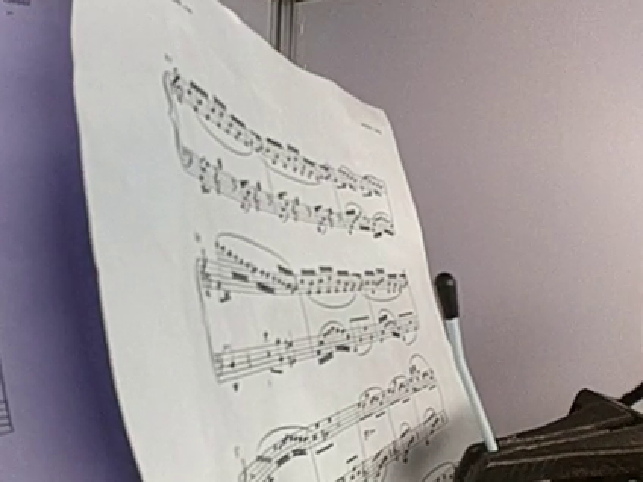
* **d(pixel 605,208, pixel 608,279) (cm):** 9
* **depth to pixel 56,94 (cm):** 12
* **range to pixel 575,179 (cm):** 59
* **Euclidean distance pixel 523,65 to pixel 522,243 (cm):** 23
